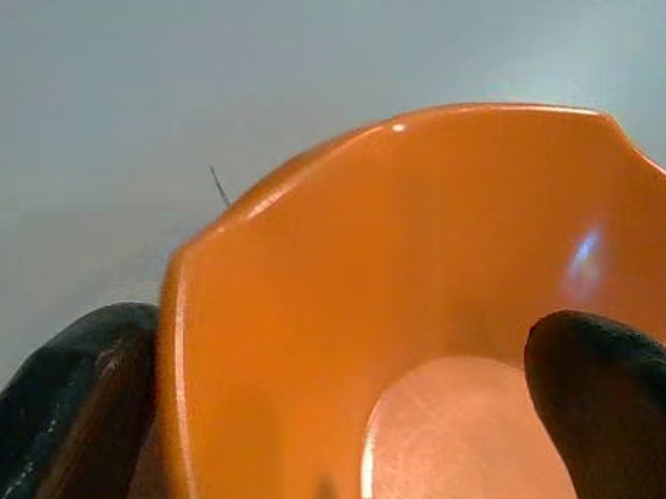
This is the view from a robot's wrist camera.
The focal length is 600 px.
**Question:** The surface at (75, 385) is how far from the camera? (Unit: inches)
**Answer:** 2.7 in

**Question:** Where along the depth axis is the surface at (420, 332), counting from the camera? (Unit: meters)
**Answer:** 0.166 m

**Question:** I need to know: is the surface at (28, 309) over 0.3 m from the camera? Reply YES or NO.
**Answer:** NO

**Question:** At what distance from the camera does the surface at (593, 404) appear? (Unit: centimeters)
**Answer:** 8.6 cm

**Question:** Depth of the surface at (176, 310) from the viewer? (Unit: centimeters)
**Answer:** 8.8 cm

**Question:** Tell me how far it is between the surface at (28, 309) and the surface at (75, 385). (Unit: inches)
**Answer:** 3.6 in

